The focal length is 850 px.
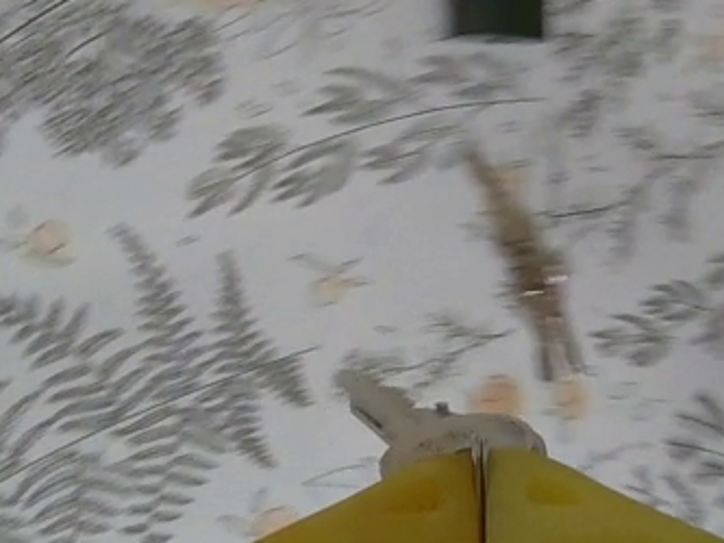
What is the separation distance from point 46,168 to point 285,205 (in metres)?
0.061

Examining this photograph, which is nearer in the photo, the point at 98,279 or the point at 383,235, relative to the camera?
the point at 98,279

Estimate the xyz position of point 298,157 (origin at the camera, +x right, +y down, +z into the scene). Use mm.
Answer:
(-17, -32, 239)

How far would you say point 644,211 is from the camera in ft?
0.909

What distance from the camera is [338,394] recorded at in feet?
0.822

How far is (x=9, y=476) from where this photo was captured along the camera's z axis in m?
0.226

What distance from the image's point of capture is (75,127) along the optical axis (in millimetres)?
221

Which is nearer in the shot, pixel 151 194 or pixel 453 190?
pixel 151 194

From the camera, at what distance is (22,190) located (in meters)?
0.219

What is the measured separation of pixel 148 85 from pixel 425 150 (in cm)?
7.9

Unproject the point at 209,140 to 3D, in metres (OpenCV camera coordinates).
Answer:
(-0.040, -0.036, 0.232)

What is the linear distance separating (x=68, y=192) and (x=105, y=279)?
0.024 metres

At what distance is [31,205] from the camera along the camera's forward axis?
0.220m

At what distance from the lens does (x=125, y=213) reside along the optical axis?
0.227m

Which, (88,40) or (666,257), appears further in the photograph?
(666,257)

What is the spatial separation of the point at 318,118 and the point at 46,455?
111mm

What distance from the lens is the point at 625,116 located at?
0.888 feet

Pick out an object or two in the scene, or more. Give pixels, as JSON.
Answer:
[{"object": "key", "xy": [409, 418]}]
